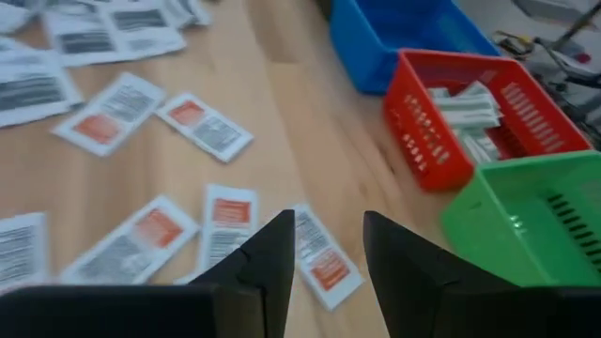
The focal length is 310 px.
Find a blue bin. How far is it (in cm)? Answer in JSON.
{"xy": [366, 28], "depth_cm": 25.0}
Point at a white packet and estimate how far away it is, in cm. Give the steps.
Pixel: (216, 134)
Edges: (168, 101), (240, 151)
Span in pixels = √((240 - 168)² + (151 - 101)²) = 88 px
Actual span ≈ 6.3 cm
Depth = focal length × actual span / span in pixels = 310 × 6.3 / 88 = 22.2 cm
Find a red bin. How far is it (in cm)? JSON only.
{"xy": [537, 131], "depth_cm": 28.0}
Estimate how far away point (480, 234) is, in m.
0.191
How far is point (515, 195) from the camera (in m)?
0.257
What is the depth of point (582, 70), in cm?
255.9
